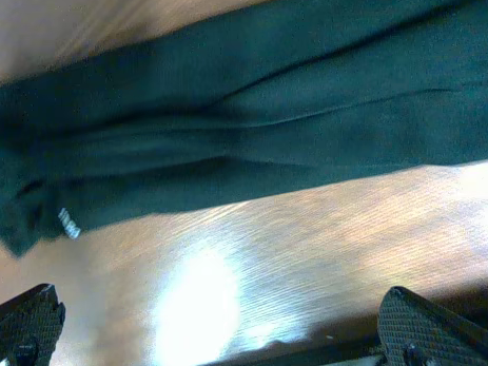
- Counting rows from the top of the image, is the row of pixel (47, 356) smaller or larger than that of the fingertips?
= larger
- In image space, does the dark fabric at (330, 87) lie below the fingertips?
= no
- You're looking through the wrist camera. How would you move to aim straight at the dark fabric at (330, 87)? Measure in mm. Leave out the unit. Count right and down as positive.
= (70, -32)
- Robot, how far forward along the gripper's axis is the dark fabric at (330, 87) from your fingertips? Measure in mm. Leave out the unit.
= 154
